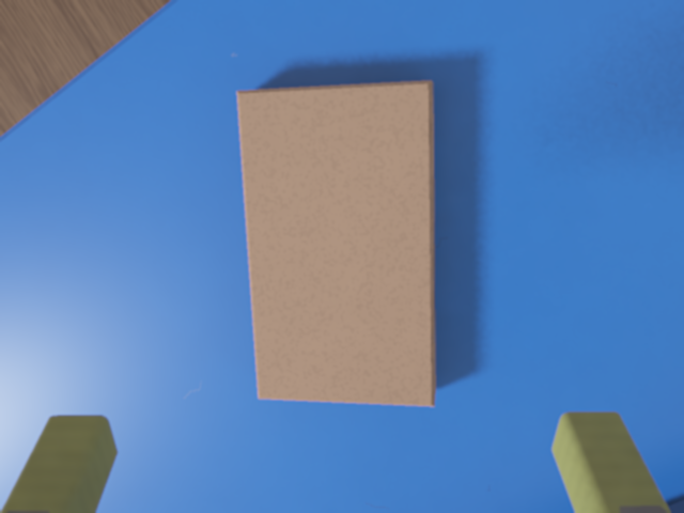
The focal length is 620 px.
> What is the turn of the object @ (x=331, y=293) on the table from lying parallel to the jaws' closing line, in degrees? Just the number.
88
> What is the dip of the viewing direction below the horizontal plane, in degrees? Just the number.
74
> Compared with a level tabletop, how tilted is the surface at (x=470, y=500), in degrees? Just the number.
0
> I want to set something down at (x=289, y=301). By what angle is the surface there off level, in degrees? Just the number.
0
